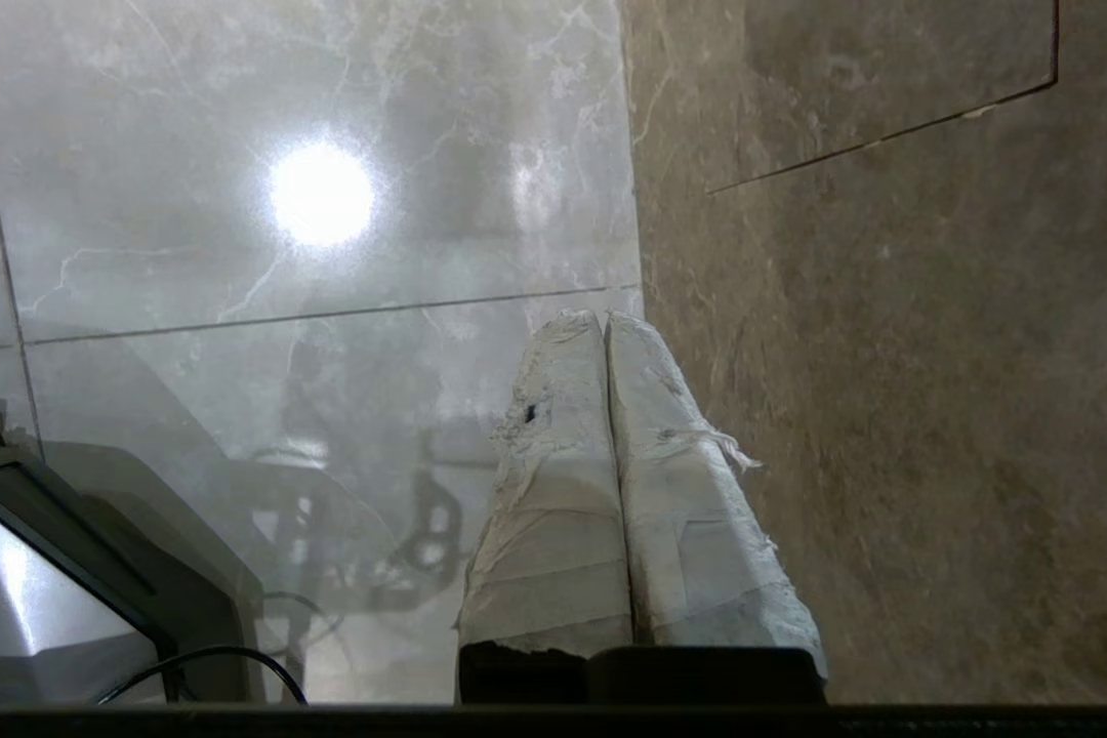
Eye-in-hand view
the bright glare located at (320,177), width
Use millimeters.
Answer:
88
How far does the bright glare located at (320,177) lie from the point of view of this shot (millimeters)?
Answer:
599
